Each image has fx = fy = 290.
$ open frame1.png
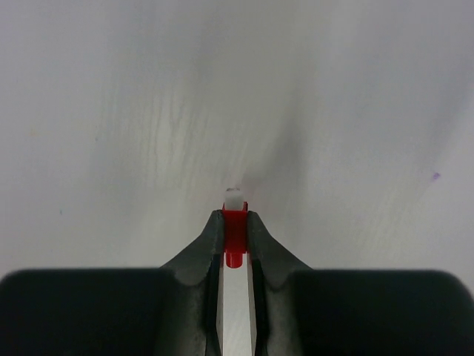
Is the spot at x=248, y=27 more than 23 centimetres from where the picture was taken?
no
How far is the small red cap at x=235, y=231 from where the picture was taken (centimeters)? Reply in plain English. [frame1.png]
Approximately 13.7 centimetres.
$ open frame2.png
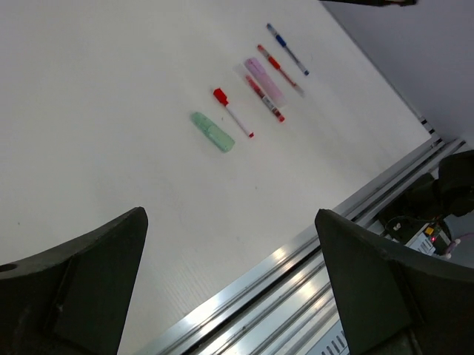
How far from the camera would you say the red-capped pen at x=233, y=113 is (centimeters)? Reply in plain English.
50.7 centimetres from the camera.
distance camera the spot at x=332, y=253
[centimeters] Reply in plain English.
It's 13.2 centimetres away.
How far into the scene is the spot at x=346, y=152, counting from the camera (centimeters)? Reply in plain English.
56.7 centimetres, roughly.
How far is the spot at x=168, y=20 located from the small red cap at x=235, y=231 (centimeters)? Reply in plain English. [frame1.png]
It comes to 11.1 centimetres.
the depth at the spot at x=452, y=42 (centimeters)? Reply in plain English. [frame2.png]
The camera is 65.6 centimetres from the spot at x=452, y=42.
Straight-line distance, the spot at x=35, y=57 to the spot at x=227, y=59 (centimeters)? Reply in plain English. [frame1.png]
Around 10.5 centimetres.
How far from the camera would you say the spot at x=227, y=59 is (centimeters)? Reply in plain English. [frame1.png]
Around 14.8 centimetres.
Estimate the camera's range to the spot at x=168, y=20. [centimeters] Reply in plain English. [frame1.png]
It's about 14.6 centimetres away.
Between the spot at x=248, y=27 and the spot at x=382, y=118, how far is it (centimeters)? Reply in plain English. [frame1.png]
8.2 centimetres
